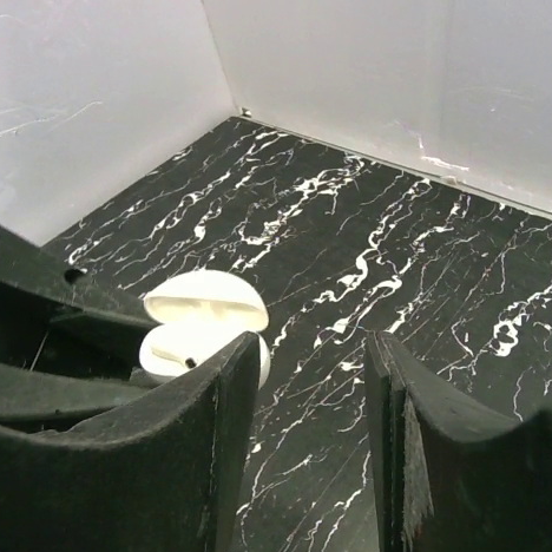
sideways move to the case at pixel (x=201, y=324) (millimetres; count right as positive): -44
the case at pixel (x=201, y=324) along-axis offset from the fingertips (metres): 0.021
